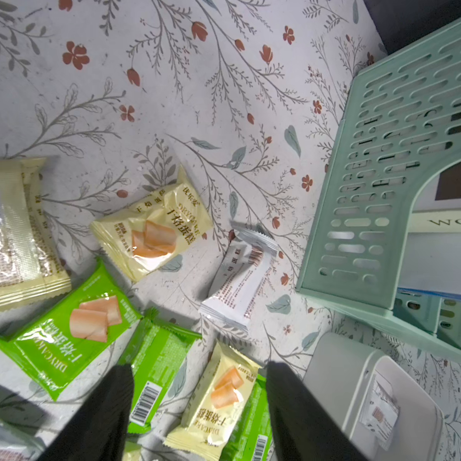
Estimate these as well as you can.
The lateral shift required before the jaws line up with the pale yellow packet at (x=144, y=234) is 36 mm to the left.
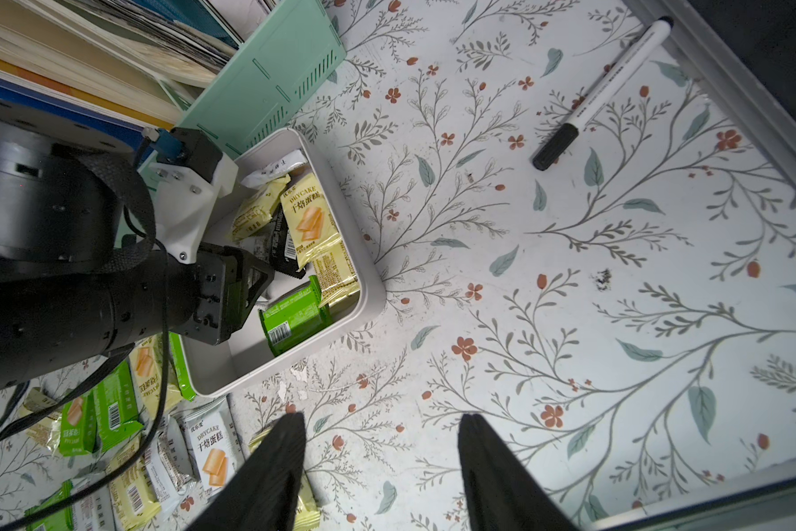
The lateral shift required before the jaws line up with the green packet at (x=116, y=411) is 313 mm to the left.
